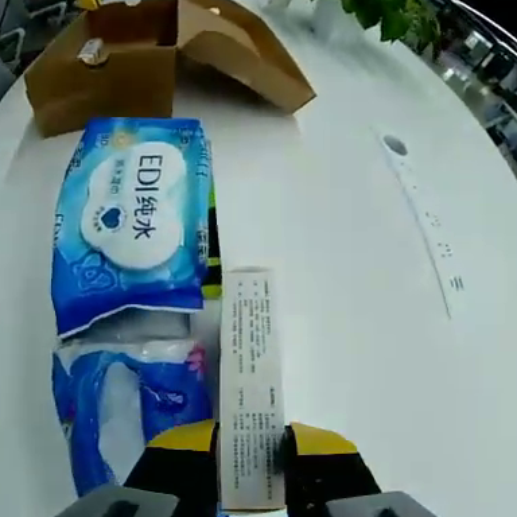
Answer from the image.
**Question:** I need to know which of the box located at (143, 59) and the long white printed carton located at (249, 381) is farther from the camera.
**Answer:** box

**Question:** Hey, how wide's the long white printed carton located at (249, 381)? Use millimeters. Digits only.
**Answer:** 27

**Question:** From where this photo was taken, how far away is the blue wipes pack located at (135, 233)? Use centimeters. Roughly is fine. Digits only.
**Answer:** 17

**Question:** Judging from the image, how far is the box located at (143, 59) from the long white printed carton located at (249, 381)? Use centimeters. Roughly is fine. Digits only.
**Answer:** 27

